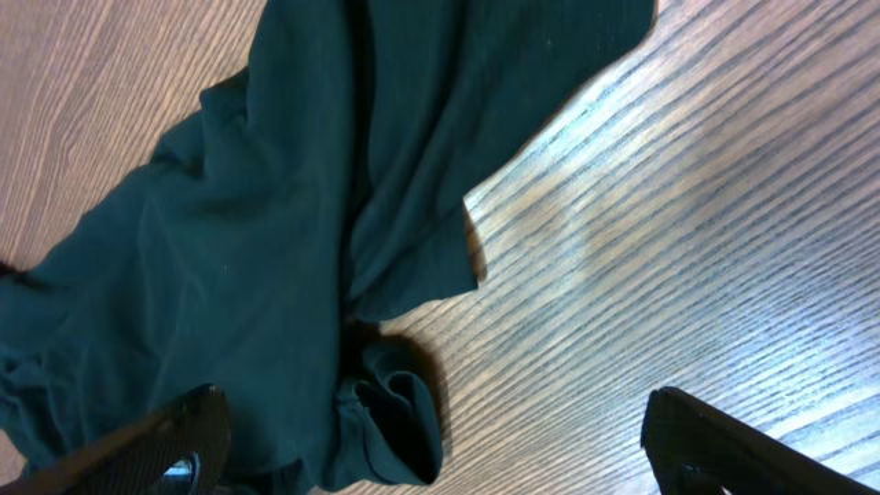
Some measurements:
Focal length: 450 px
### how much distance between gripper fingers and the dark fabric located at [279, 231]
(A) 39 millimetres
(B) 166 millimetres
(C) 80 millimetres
(B) 166 millimetres

